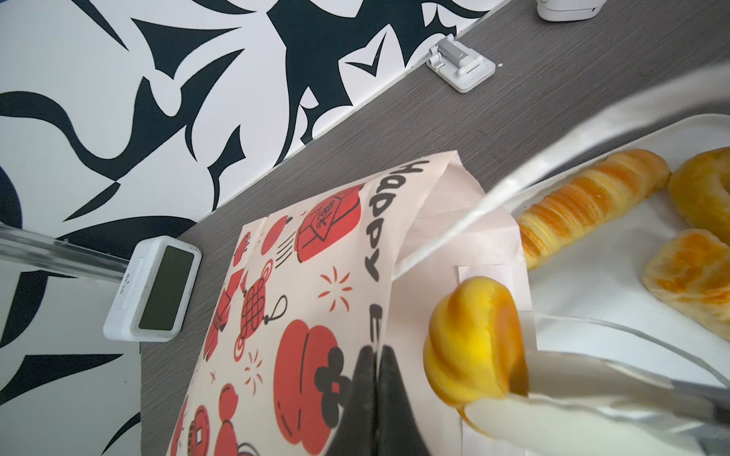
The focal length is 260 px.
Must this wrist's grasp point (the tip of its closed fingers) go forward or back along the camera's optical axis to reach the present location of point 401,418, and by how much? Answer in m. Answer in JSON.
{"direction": "back", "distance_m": 0.030}

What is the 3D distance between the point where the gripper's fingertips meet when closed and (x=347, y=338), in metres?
0.015

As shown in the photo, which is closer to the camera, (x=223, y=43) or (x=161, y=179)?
(x=223, y=43)

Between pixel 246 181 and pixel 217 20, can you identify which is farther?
pixel 246 181

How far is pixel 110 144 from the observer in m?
0.361

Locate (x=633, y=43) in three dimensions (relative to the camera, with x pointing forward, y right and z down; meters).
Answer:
(0.354, 0.363, -0.229)

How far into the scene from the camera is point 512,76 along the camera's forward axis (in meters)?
0.394

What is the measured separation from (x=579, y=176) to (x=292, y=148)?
0.452 m

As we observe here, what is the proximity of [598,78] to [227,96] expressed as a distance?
53.5 cm

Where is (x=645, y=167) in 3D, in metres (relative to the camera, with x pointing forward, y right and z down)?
(0.257, 0.275, -0.048)

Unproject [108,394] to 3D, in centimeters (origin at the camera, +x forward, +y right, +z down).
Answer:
(39.0, -40.7, 25.3)

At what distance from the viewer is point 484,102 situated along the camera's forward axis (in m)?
0.389

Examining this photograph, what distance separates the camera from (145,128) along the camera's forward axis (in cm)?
36.8

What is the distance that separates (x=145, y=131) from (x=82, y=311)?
30.0 cm

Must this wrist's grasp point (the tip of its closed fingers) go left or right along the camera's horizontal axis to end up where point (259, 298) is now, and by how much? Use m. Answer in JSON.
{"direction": "left", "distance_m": 0.077}

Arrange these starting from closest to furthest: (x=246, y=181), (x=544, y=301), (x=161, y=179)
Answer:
1. (x=544, y=301)
2. (x=161, y=179)
3. (x=246, y=181)

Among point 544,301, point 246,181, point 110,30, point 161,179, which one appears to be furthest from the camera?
point 246,181

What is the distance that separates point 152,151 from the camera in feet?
1.284

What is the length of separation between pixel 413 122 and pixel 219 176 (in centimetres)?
36.2

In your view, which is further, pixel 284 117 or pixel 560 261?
pixel 284 117

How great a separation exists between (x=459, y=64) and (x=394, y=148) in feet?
0.534

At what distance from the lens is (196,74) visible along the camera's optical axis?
13.97 inches

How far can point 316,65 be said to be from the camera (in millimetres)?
421

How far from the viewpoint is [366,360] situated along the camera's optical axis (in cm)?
8.3

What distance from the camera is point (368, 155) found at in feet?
1.371

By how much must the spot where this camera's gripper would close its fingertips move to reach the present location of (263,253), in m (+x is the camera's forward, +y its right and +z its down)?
(0.102, -0.085, -0.025)

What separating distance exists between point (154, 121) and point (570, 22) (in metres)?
0.649
